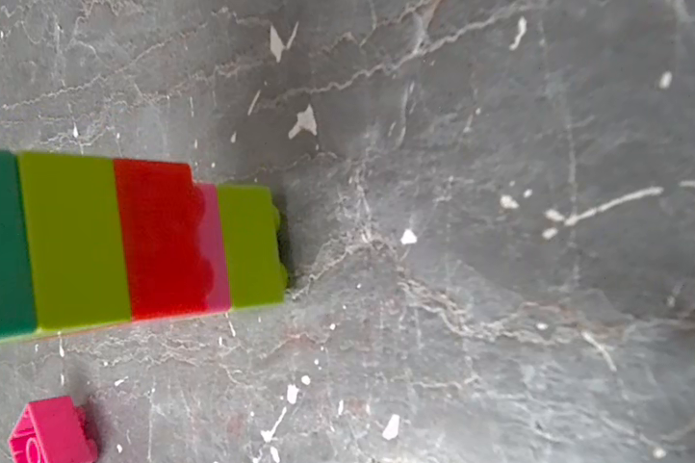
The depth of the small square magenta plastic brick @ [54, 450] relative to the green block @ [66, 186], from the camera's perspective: farther.
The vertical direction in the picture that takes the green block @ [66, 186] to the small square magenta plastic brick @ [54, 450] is down.
